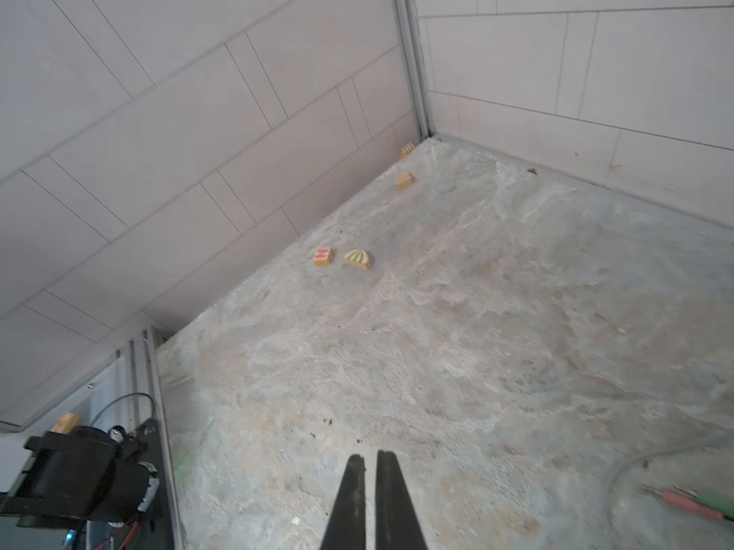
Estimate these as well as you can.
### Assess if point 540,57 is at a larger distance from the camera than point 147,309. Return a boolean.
false

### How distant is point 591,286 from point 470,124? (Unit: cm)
roughly 41.1cm

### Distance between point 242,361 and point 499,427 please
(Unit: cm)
It comes to 38.8cm.

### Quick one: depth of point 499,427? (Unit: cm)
Maybe 31.8cm.

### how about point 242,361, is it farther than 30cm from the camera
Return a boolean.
true

